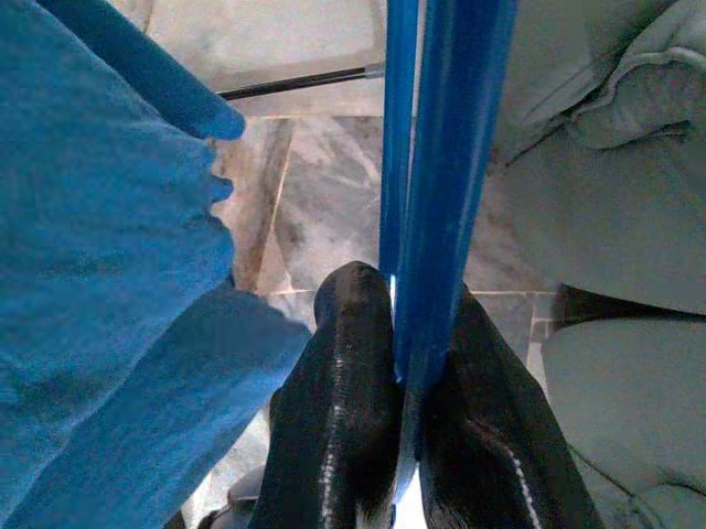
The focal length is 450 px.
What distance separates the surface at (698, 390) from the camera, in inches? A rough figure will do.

Somewhere near 14 in.

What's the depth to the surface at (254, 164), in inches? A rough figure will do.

Depth: 31 in.

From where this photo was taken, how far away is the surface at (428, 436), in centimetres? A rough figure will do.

The camera is 6 cm from the surface at (428, 436).

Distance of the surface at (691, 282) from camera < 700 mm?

Yep.

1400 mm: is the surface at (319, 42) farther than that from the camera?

Nope.

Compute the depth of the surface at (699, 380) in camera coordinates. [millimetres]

354 mm.

